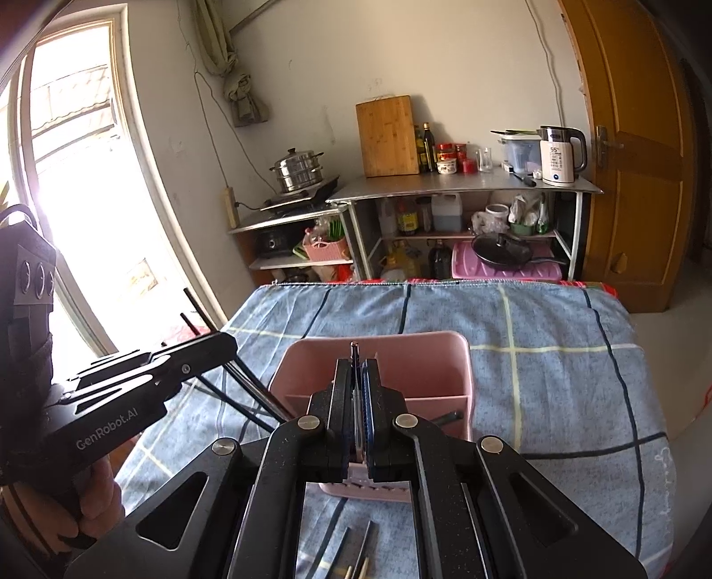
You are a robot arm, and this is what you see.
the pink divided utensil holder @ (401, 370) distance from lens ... 0.223 metres
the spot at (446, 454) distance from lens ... 0.063 metres
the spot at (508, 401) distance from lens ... 0.266 metres
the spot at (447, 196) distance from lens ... 1.276 metres
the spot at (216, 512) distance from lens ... 0.043 metres
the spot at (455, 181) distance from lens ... 1.053 metres
